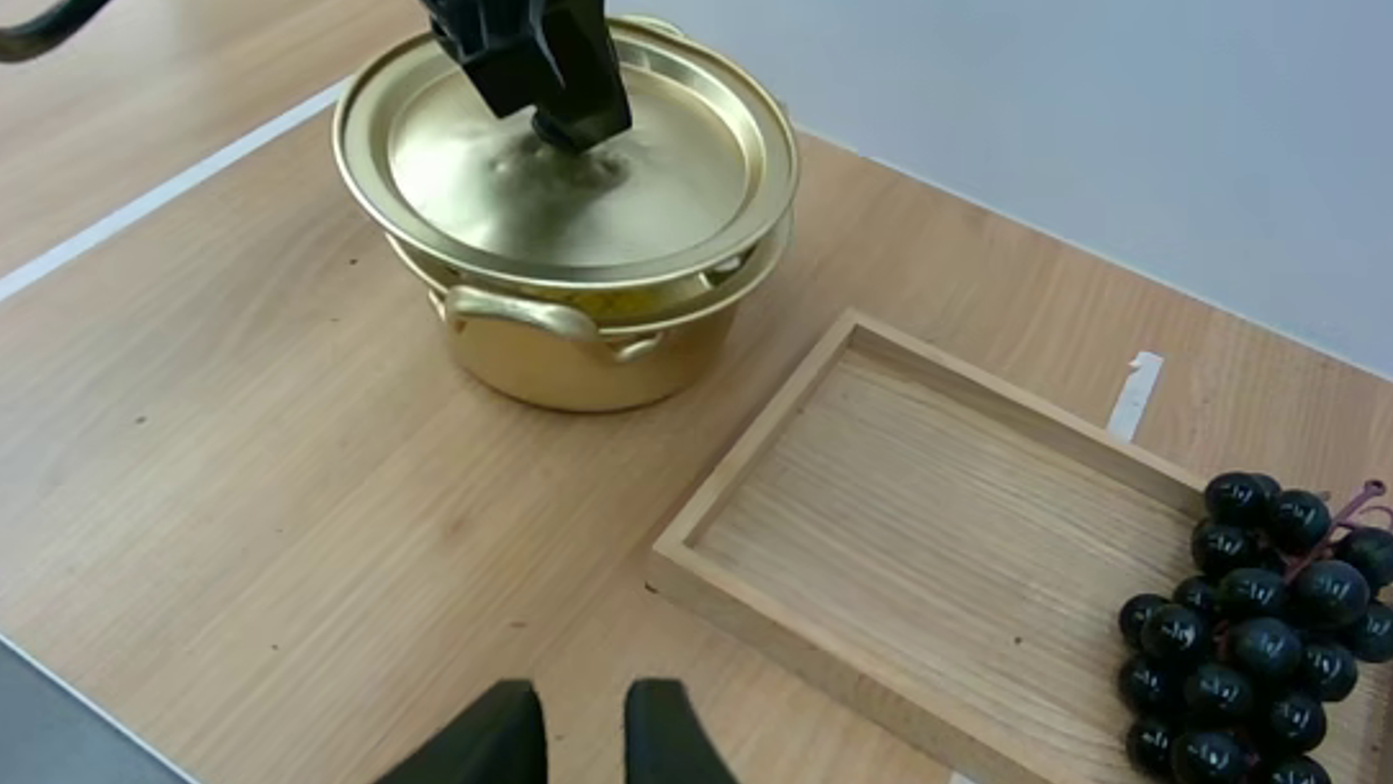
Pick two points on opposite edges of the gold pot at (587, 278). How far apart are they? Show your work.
Physical size ≈ 14.5 cm
Opposite edges: (390, 235), (792, 198)
Size in pixels = √((792 − 390)² + (235 − 198)²) = 404 px
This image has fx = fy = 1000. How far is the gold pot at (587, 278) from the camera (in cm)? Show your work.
Depth = focal length × physical size ÷ size in pixels = 1000 × 14.5 ÷ 404 = 35.9 cm
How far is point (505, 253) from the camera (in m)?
0.342
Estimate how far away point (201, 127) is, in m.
0.521
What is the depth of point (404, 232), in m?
0.338
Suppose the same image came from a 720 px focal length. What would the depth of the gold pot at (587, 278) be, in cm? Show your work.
Depth = focal length × physical size ÷ size in pixels = 720 × 14.5 ÷ 404 = 25.8 cm
